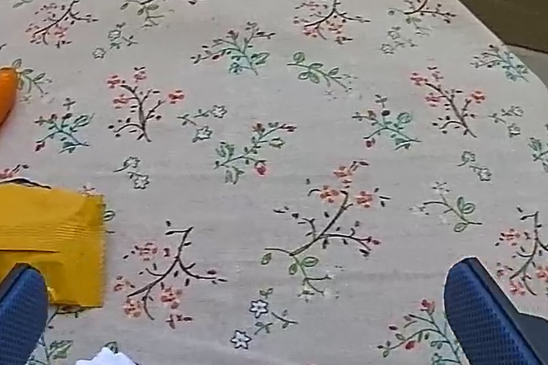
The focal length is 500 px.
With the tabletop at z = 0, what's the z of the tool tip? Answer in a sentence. I'd estimate 11.1 cm.
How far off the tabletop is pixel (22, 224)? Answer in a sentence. It's 1.7 cm up.
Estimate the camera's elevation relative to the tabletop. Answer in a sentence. It's 23.7 cm up.
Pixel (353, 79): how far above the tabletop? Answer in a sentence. Its height is 0.0 cm.
